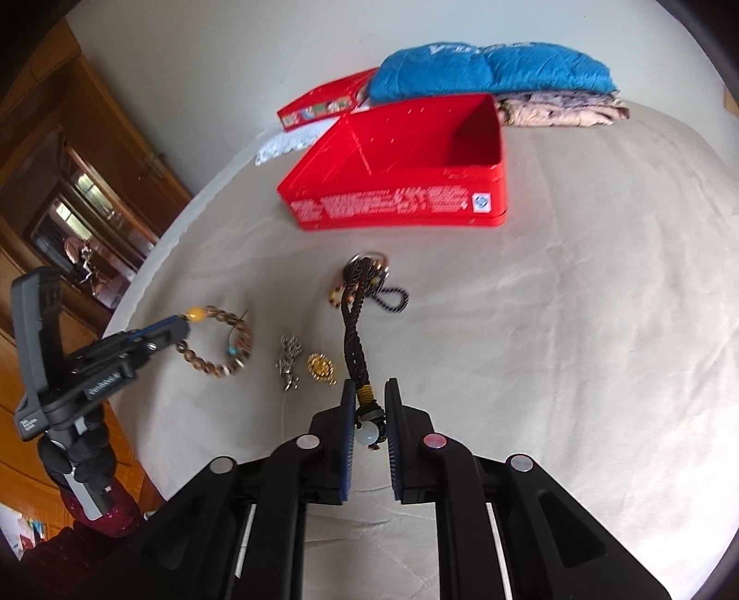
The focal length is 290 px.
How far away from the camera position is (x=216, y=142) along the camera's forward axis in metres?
0.974

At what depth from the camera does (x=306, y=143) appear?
53.4 centimetres

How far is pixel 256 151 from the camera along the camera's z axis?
0.695 m

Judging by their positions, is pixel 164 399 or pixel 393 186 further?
pixel 164 399

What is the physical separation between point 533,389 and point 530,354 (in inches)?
1.01

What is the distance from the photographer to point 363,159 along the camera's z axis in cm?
40.5

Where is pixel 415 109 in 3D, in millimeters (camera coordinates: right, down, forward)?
(71, -315, 349)

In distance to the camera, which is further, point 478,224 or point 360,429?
point 478,224

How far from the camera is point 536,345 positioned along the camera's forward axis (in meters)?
0.176

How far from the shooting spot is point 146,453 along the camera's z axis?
0.818 ft

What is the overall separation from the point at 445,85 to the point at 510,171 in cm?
24.2

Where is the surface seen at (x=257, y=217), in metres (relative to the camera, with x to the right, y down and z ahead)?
(-0.184, -0.160, 0.421)

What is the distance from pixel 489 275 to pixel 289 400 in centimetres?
19.6

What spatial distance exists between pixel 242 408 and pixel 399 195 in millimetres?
249

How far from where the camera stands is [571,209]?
221 millimetres

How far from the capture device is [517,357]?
0.178 m

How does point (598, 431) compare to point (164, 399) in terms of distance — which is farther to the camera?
point (164, 399)

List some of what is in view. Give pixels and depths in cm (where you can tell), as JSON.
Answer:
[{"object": "braided cord pendant", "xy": [354, 323]}, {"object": "open red tin", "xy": [402, 185], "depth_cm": 24.0}, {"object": "blue folded cloth", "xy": [490, 69]}, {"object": "beaded bracelet", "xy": [217, 339]}]
